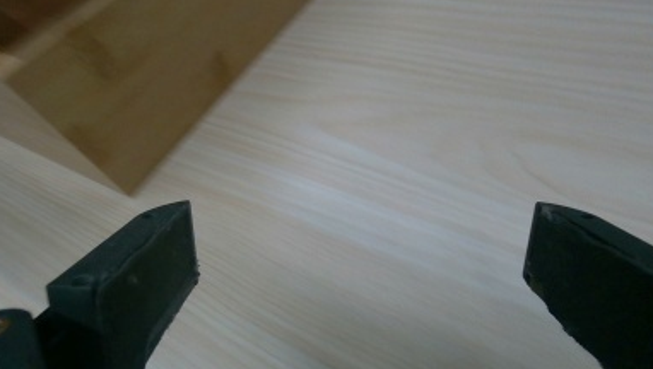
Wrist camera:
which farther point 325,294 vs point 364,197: point 364,197
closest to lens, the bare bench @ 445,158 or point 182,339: point 182,339
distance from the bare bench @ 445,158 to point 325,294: 8 cm
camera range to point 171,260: 8 cm
